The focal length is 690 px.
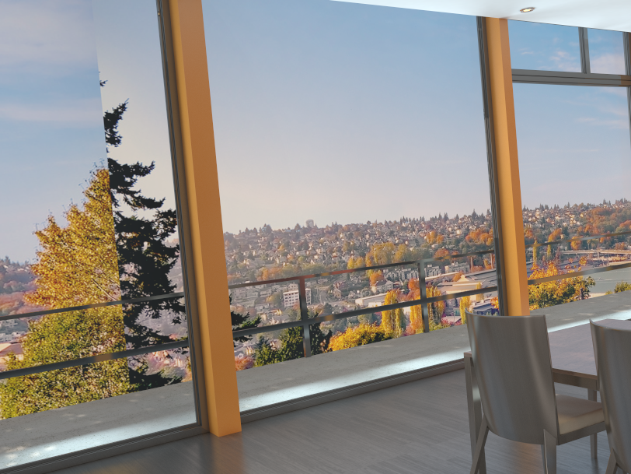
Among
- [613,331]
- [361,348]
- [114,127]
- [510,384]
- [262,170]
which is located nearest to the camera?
[613,331]

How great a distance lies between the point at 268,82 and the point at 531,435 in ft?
11.0

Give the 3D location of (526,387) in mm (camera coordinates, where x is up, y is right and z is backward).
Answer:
(-654, 920, -2995)

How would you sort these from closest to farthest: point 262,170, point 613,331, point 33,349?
point 613,331, point 33,349, point 262,170

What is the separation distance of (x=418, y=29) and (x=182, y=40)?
7.60ft

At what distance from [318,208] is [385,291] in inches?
37.3

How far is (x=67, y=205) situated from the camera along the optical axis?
14.8ft

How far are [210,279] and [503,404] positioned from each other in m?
2.39

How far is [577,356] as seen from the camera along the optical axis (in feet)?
10.5

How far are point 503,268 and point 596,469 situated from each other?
119 inches

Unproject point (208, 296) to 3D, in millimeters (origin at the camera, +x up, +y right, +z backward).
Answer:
(-413, -746, -4808)

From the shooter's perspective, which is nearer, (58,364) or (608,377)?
(608,377)

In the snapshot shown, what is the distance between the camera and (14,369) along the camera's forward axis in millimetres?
4327

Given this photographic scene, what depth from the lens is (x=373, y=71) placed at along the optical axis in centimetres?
584

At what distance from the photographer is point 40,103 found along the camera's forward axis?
4451 millimetres

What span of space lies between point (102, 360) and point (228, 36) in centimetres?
251

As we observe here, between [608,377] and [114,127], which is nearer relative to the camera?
[608,377]

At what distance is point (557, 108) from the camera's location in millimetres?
7024

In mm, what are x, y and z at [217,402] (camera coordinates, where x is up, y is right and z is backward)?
(-1156, -690, -4819)

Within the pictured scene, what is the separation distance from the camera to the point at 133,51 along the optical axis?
478cm

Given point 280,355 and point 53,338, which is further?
point 280,355

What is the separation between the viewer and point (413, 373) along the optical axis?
5967 mm

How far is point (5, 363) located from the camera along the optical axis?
430cm
